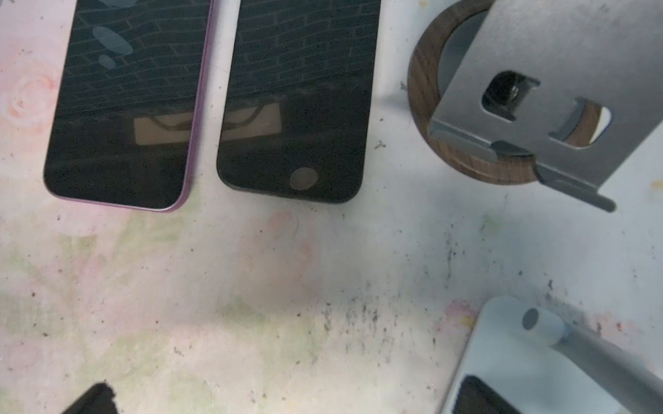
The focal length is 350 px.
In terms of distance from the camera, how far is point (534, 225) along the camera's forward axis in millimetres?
187

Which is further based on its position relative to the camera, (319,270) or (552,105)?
(319,270)

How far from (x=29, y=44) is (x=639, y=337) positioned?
1.097 feet

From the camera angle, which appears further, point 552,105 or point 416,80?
point 416,80

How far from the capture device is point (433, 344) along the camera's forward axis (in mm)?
173

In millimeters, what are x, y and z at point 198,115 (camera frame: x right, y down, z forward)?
(-68, -43, 168)

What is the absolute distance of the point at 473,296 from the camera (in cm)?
17.9

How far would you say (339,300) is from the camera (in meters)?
0.170

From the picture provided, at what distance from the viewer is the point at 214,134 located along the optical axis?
0.561 feet

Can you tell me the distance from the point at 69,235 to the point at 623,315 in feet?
0.880

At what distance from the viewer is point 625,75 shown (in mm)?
131

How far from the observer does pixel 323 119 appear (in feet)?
0.566

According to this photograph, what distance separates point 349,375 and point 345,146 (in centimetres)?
10.1

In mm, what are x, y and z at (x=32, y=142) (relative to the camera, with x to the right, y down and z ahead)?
(-155, -31, 158)

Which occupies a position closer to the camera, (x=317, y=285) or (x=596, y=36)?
(x=596, y=36)

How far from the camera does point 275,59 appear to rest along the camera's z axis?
17.3cm

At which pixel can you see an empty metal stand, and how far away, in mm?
(580, 10), 124 mm

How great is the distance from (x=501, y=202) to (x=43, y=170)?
22.6 cm
